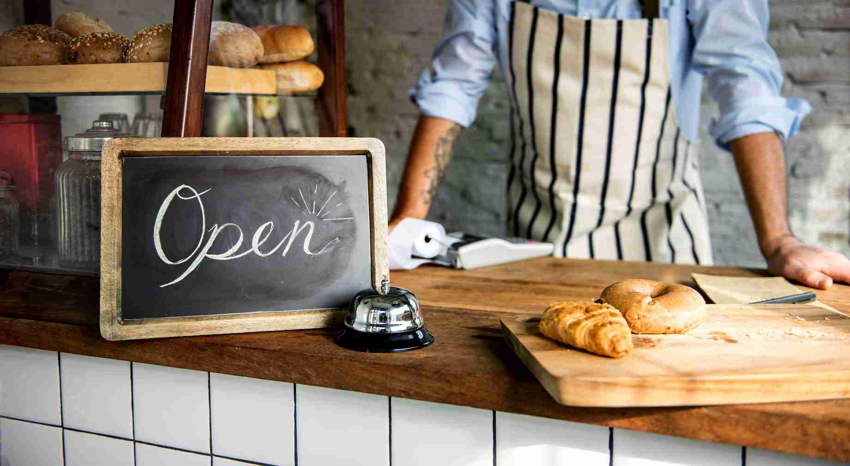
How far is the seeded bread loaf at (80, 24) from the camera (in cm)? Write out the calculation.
Edges: (55, 27), (103, 21)
Actual span: about 7.0 cm
Span in the image = sqrt((103 - 55)^2 + (27 - 21)^2) = 48 px
Focal length: about 680 px
Distance = focal length * actual span / span in the image = 680 * 7.0 / 48 = 99.2 cm
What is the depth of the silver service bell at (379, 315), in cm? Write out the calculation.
Edges: (336, 339), (434, 339)
Actual span: about 11.3 cm
Span in the image = 434 - 336 = 98 px
Distance = focal length * actual span / span in the image = 680 * 11.3 / 98 = 78.4 cm
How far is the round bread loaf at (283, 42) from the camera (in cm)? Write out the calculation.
Edges: (252, 28), (314, 50)
Actual span: about 10.8 cm
Span in the image = sqrt((314 - 252)^2 + (50 - 28)^2) = 66 px
Distance = focal length * actual span / span in the image = 680 * 10.8 / 66 = 111.3 cm
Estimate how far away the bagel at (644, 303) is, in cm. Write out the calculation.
Edges: (596, 300), (705, 301)
Actual span: about 12.4 cm
Span in the image = sqrt((705 - 596)^2 + (301 - 300)^2) = 109 px
Distance = focal length * actual span / span in the image = 680 * 12.4 / 109 = 77.4 cm
